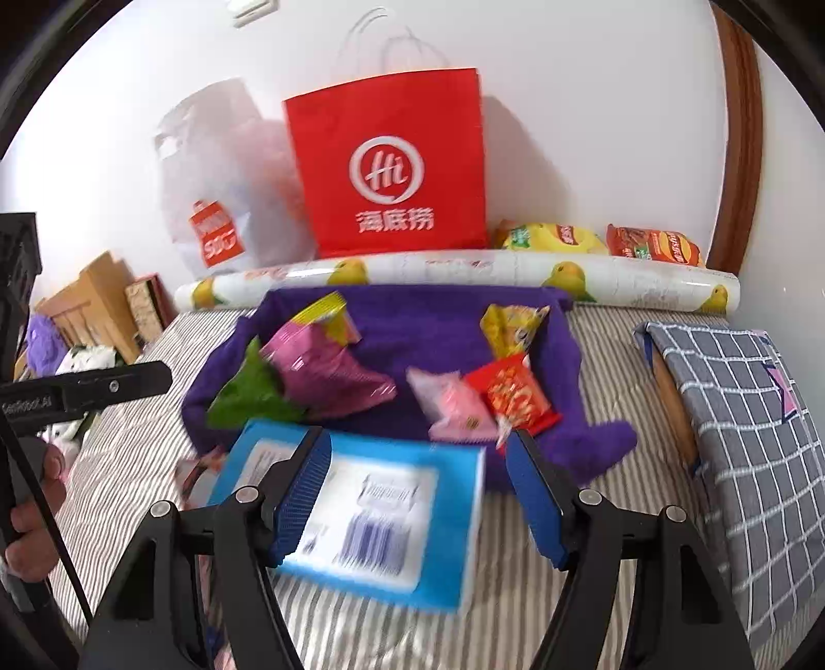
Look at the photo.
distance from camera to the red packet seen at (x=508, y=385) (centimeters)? 23 centimeters
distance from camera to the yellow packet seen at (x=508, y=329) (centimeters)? 25 centimeters
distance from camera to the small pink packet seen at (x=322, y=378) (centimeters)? 23 centimeters
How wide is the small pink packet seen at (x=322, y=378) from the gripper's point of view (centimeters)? 6 centimeters
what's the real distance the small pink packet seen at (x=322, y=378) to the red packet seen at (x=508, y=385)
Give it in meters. 0.14 meters
